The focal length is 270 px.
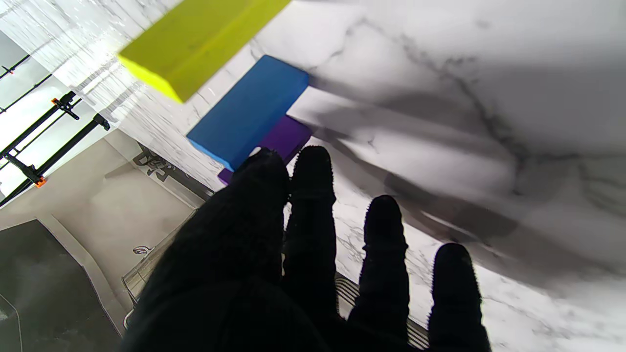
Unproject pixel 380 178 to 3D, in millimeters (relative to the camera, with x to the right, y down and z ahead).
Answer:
(34, -4, 125)

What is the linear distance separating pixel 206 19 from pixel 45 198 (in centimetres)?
100.8

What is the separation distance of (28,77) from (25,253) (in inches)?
181.72

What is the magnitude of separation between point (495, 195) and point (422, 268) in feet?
0.392

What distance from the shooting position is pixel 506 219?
0.095 metres

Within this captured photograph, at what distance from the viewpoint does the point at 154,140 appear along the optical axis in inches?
20.58

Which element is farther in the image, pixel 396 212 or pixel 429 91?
pixel 396 212

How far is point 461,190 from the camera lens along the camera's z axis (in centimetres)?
9.8

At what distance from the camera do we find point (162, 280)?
0.186 feet

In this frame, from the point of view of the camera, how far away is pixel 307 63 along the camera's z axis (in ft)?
0.301

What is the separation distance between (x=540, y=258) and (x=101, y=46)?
0.325 m

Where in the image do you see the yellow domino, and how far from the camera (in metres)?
[195,37], 0.063 metres

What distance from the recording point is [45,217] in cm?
75.5

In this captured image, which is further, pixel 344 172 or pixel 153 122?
pixel 153 122

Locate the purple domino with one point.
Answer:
(286, 138)

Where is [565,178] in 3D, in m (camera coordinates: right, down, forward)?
(0.067, -0.002, 0.068)

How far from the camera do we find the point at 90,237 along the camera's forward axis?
73.0 centimetres

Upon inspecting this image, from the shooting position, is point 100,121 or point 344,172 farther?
point 100,121

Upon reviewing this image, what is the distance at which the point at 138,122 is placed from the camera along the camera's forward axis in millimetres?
455
